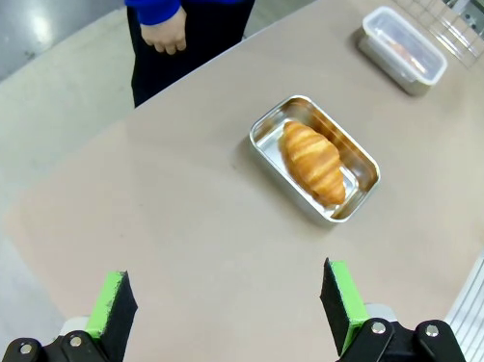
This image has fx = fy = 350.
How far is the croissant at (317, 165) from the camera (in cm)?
52.5
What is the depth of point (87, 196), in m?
0.468
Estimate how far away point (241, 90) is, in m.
0.570
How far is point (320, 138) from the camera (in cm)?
50.8
